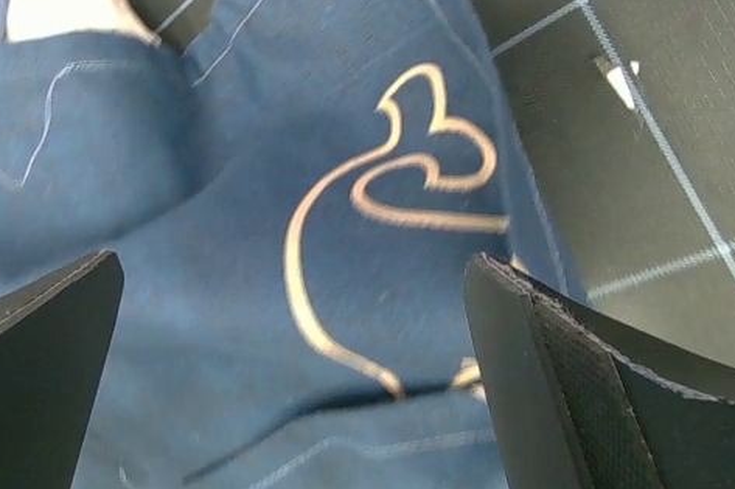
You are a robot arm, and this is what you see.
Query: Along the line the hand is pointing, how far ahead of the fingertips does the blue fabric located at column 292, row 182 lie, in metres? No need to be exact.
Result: Approximately 0.08 m.
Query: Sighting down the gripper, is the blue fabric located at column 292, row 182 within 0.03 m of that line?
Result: No.
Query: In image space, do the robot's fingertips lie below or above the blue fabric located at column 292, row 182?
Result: Below.
